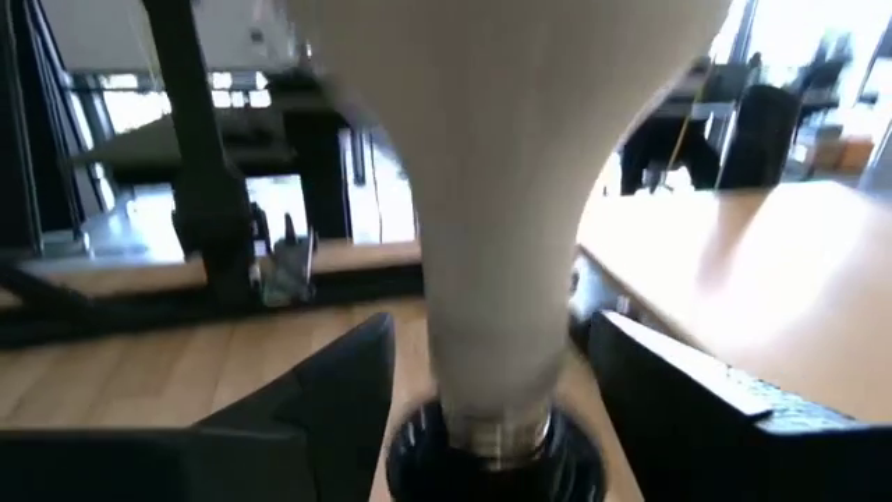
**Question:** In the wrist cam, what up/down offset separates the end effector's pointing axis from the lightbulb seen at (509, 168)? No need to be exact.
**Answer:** Seen from the wrist camera, the lightbulb seen at (509, 168) sits off the gripper axis vertically, at 0.04 m up.

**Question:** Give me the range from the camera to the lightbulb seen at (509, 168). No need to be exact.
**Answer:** The depth of the lightbulb seen at (509, 168) is 0.08 m.

